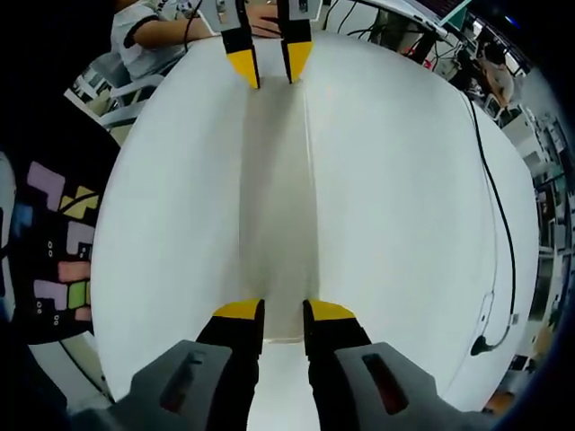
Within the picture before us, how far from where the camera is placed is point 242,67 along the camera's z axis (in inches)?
4.65

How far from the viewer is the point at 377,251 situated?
0.15m

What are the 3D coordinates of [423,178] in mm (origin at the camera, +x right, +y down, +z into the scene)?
(156, -42, 169)

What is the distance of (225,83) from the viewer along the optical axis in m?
0.19

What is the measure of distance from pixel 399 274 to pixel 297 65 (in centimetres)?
21.0

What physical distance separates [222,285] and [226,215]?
61mm

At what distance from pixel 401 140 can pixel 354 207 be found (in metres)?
0.11

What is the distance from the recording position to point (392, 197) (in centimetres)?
16.4

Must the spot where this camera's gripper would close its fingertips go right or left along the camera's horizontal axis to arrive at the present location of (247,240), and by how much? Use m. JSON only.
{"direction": "left", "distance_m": 0.036}

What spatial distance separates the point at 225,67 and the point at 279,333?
12.33 inches

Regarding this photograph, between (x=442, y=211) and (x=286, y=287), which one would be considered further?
(x=442, y=211)

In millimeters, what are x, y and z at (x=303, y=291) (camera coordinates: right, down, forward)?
(12, 51, 118)

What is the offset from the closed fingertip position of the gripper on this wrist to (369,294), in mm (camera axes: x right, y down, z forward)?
(64, 15, 19)

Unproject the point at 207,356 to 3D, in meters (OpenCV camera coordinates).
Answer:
(-0.028, 0.051, 0.049)

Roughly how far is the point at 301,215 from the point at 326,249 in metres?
0.05

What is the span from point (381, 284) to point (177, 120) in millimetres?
280

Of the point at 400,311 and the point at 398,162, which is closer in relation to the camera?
the point at 400,311

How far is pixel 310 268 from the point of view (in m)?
0.12

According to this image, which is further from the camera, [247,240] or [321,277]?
[321,277]

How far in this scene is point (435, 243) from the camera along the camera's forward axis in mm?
155

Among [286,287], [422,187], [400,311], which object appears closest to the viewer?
[286,287]

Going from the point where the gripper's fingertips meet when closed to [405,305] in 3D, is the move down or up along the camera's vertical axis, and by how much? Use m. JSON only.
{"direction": "down", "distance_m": 0.034}

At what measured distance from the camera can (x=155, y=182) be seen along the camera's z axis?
164 millimetres

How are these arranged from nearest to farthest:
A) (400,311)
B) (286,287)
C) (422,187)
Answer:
(286,287), (400,311), (422,187)

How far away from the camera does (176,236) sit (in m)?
0.15

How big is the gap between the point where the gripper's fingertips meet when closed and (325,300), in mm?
34

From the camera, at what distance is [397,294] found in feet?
0.48
